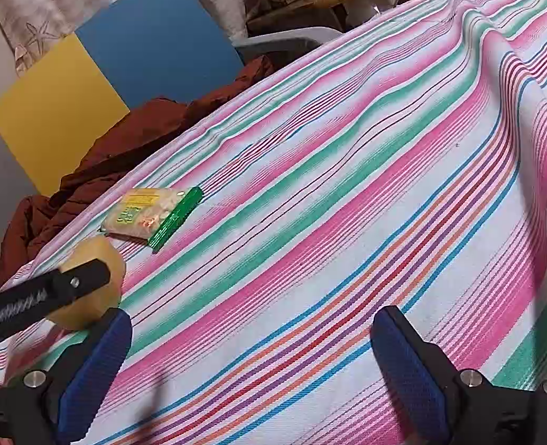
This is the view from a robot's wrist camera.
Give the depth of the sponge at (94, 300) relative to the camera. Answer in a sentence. Its depth is about 18.2 cm.
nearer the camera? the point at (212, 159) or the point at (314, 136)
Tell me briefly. The point at (314, 136), it seems.
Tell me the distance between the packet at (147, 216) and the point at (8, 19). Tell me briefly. Best guess: 116.1 cm.
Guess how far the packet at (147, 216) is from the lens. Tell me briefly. Roughly 24.0 cm from the viewpoint.
